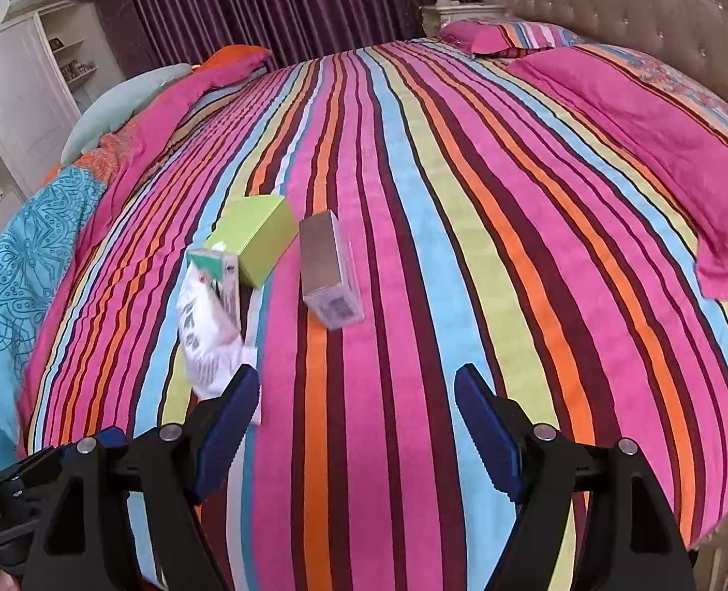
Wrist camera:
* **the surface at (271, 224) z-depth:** 28.5 centimeters
